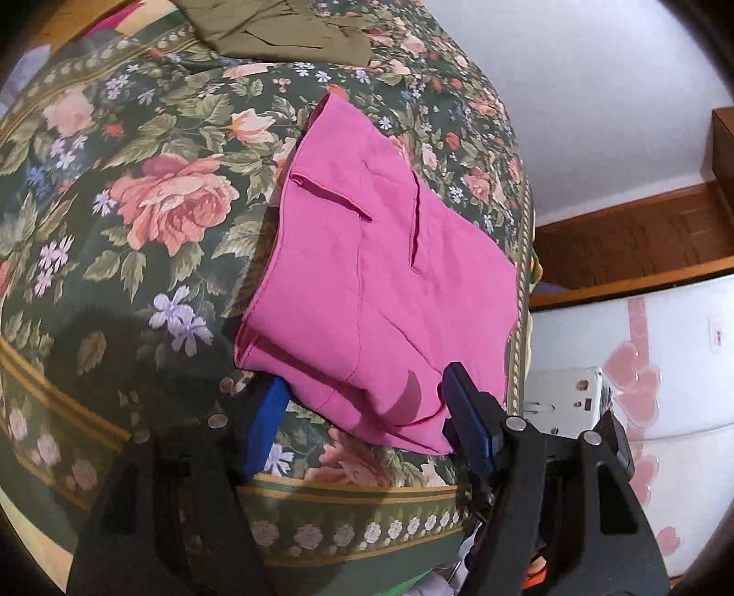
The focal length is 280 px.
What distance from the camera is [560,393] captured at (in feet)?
2.733

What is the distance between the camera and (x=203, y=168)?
0.374 ft

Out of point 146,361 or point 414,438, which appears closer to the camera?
point 146,361

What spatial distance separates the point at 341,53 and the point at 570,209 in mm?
2412

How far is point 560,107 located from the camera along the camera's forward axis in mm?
1085

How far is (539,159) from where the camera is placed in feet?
5.058

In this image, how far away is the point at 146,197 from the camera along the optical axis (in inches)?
3.64

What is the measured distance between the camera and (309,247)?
10.6 cm

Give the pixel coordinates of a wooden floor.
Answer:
[632,239]

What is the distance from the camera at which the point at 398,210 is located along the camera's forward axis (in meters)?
0.175

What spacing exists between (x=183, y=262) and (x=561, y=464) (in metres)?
0.153

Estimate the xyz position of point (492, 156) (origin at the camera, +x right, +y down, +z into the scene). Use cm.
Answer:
(19.9, -22.4, 38.2)

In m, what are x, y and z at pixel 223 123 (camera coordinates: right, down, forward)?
(-0.087, -0.103, 0.128)

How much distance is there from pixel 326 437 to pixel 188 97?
209 millimetres

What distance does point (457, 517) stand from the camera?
0.469 feet

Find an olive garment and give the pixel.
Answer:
(285,27)

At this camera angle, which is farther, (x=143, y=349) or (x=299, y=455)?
(x=299, y=455)

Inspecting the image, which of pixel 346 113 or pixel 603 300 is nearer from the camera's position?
pixel 346 113

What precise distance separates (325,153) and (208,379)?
0.395 feet
